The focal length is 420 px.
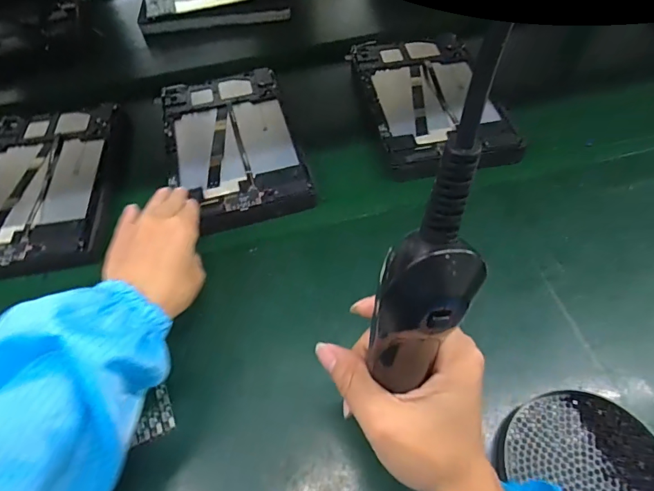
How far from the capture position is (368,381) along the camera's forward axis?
225 millimetres

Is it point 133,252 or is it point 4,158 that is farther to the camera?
point 4,158

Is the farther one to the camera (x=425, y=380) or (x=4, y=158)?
(x=4, y=158)

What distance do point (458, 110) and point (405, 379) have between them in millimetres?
388

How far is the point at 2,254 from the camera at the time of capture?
41.5 cm

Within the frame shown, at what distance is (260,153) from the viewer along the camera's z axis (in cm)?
48.0

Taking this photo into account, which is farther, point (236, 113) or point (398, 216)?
point (236, 113)

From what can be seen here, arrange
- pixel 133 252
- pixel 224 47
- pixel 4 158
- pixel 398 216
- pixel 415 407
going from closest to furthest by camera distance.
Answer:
1. pixel 415 407
2. pixel 133 252
3. pixel 398 216
4. pixel 4 158
5. pixel 224 47

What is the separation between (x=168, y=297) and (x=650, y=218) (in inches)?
18.33

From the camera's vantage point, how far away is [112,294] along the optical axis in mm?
298

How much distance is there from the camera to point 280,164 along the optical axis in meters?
0.466

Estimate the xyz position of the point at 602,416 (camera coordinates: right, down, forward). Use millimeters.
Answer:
(205, 127, 317)

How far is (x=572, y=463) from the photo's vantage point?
0.305 metres

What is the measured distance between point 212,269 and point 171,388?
0.374 ft

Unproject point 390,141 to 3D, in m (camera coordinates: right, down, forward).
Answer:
(0.073, -0.118, 0.483)

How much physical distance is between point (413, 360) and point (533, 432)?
0.173 m

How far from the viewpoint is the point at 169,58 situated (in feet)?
2.221

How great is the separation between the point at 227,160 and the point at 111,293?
22.6 centimetres

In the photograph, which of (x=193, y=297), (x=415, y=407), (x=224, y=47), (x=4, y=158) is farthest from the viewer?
(x=224, y=47)

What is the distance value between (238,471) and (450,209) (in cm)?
29.0

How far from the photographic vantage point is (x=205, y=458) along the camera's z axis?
333mm

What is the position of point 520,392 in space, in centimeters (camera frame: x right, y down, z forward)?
(15.4, 11.7, 33.7)

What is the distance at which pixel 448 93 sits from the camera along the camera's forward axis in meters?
0.526
